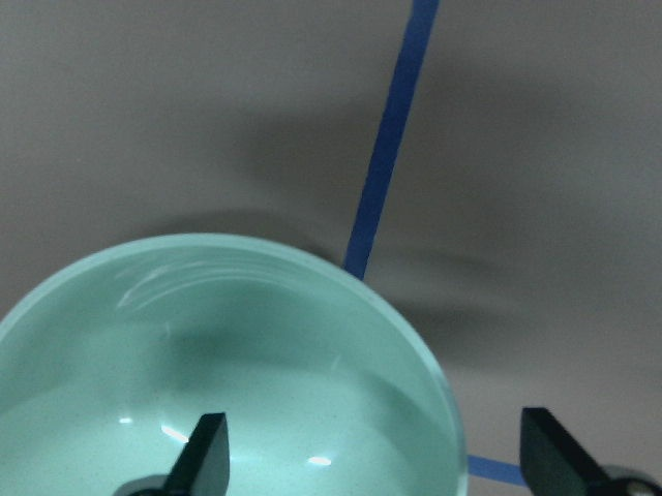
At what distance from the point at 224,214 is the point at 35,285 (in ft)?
0.275

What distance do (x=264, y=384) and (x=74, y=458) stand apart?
0.075 m

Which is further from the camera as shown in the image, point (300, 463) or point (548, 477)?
point (300, 463)

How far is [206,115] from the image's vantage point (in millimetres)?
182

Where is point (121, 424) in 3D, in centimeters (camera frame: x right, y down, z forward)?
(-8.5, 7.0, 19.1)

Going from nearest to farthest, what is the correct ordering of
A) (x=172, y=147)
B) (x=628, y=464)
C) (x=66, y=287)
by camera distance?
1. (x=66, y=287)
2. (x=172, y=147)
3. (x=628, y=464)

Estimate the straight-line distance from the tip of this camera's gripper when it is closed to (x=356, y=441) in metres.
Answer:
0.047

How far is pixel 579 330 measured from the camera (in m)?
0.200

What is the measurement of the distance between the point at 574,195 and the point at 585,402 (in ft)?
0.295

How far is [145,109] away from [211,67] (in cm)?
3.0

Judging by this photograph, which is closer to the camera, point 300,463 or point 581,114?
point 581,114

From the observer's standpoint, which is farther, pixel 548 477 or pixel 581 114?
pixel 581 114

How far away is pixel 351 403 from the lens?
0.200 metres

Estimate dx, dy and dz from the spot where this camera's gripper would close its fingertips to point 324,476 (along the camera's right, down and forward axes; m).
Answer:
(-0.016, 0.039, 0.043)

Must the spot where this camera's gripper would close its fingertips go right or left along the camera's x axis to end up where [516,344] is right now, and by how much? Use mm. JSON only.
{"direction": "right", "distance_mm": 64}

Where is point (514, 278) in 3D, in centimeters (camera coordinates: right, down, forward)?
(7.3, 1.2, 19.5)

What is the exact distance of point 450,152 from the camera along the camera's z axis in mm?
184

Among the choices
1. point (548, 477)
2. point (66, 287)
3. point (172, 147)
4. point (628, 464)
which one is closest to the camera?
point (548, 477)

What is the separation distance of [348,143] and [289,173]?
0.025m

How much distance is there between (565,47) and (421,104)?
57 millimetres

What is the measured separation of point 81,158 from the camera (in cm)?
18.5

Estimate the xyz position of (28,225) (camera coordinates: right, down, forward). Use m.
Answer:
(-0.121, -0.010, 0.190)

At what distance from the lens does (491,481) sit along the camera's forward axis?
21.4 centimetres

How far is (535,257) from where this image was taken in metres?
0.193

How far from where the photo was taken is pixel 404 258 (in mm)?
193

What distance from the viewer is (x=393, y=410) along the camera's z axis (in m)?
0.193

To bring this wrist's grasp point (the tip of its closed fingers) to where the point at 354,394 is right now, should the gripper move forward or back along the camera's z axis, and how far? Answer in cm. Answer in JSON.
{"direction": "forward", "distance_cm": 3.8}
